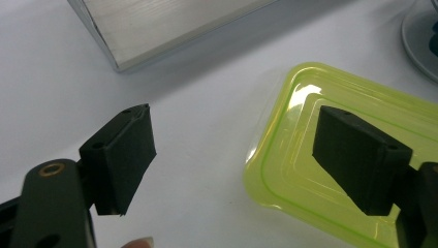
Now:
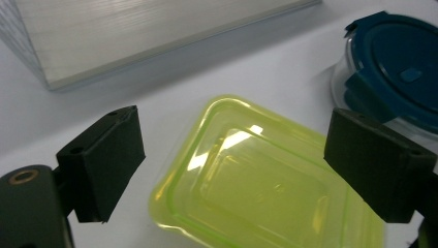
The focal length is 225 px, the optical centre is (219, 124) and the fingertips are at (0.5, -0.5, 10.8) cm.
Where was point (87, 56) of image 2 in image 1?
[150, 34]
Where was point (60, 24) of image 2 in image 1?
[120, 4]
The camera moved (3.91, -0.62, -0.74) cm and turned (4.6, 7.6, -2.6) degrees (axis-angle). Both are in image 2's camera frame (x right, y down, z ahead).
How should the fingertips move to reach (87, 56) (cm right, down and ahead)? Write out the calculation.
Same point in image 1: (150, 34)
Lens distortion: small
With the camera's turn undone = (150, 34) rotated by (-4.6, -7.6, 2.6) degrees = (122, 47)
Shift in x = 122 - 87 = 35 px
Pixels from centre = 122 - 219 = -97 px
Depth = (focal length * move right - pixels from centre * move ahead) / shift = (225 * 3.91 - (-97) * (-0.74)) / 35 = (879.75 - 71.78) / 35 = 807.97 / 35 = 23.1 cm
Right of the camera = (x - centre x) * depth / focal length = (87 - 219) * 23.1 / 225 = -13.6 cm
Down from the camera = (y - centre y) * depth / focal length = (56 - 124) * 23.1 / 225 = -7.0 cm
From the fingertips = (right, down, depth) - fingertips = (-13.6, -7.0, 23.1) - (0.5, -0.5, 10.8) = (-14.1, -6.5, 12.3) cm
Between the fingers? no
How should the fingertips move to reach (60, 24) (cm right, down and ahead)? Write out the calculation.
Same point in image 1: (120, 4)
Lens distortion: small
With the camera's turn undone = (120, 4) rotated by (-4.6, -7.6, 2.6) degrees = (92, 14)
Shift in x = 92 - 60 = 32 px
Pixels from centre = 92 - 219 = -127 px
Depth = (focal length * move right - pixels from centre * move ahead) / shift = (225 * 3.91 - (-127) * (-0.74)) / 32 = (879.75 - 93.98) / 32 = 785.77 / 32 = 24.6 cm
Right of the camera ~ -17.6 cm
Down from the camera ~ -11.1 cm
From the fingertips = (right, down, depth) - fingertips = (-17.6, -11.1, 24.6) - (0.5, -0.5, 10.8) = (-18.1, -10.6, 13.8) cm
Between the fingers? no
